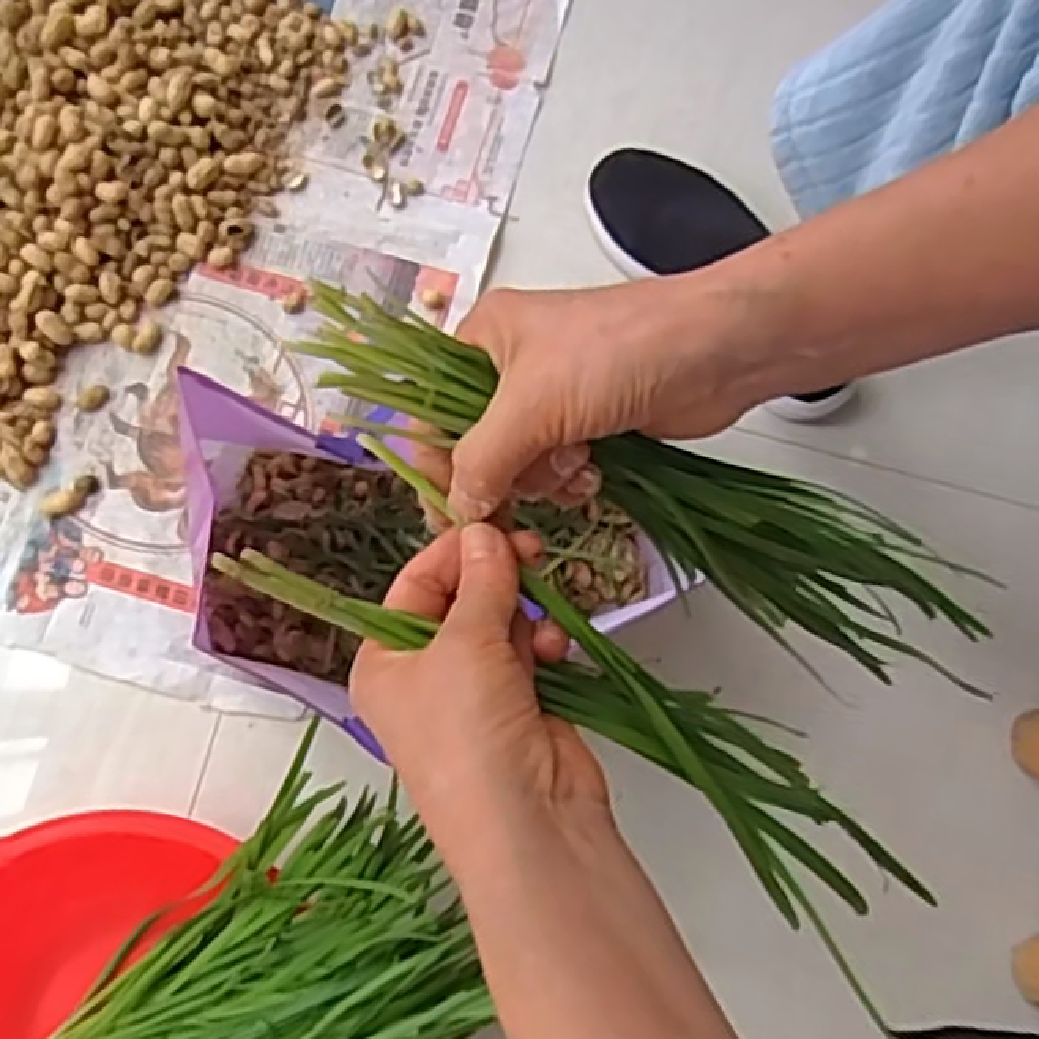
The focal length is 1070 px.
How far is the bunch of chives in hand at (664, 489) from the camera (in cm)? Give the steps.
Edge pixels: (299, 343), (990, 635)
Physical size: about 27.3 cm
Size in pixels = sqrt((990 - 299)^2 + (635 - 343)^2) = 750 px
Distance from the camera = focal length * physical size / size in pixels = 1070 * 27.3 / 750 = 38.9 cm
